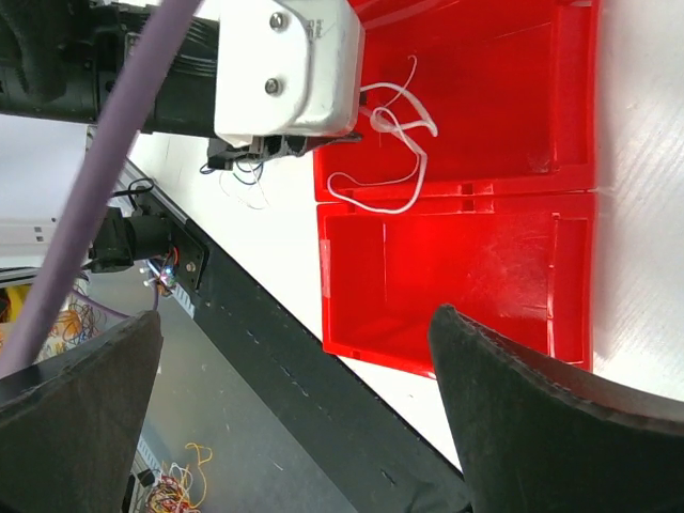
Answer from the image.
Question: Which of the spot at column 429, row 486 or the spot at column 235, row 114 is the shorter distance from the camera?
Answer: spot at column 235, row 114

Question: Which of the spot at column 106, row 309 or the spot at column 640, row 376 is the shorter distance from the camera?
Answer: spot at column 640, row 376

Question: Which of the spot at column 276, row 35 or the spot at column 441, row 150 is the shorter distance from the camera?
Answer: spot at column 276, row 35

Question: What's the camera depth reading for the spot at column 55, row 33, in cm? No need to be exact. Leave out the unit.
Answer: 17

